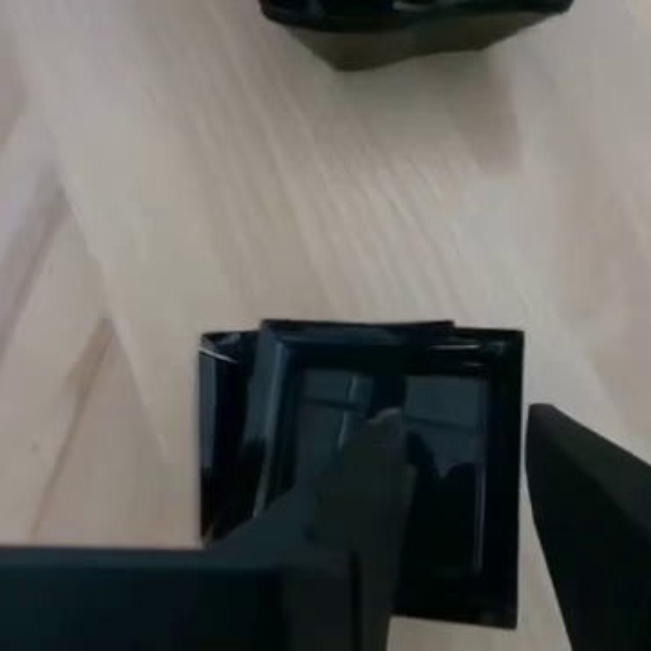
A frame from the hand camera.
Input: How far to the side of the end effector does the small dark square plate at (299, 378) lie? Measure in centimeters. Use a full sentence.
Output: Measured sideways from the fingers, the position of the small dark square plate at (299, 378) is 3.2 centimeters left.
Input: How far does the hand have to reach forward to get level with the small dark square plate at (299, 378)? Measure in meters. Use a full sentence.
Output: Looking down the gripper's axis, the fingertips are behind the small dark square plate at (299, 378) by 0.013 meters.
